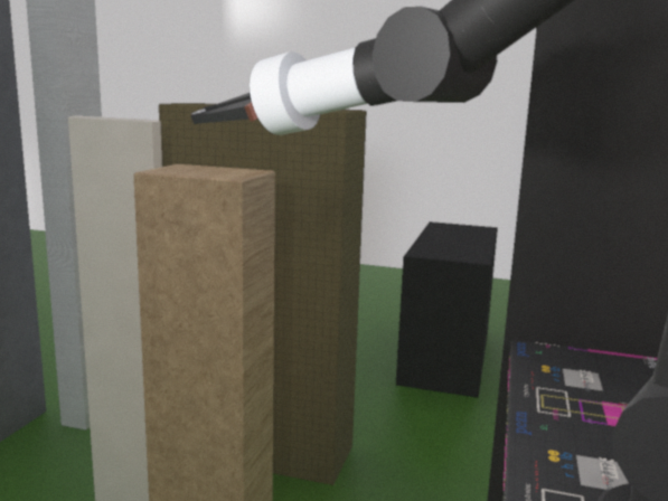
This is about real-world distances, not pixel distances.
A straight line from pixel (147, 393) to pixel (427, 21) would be 124.2 centimeters long.
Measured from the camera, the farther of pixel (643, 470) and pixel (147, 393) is pixel (147, 393).
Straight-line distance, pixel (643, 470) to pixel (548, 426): 23.6 centimeters.
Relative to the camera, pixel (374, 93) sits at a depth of 58.7 centimeters.
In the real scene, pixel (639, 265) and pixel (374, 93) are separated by 45.4 centimeters, point to point.
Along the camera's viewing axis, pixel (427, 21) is 52.5 centimeters out.
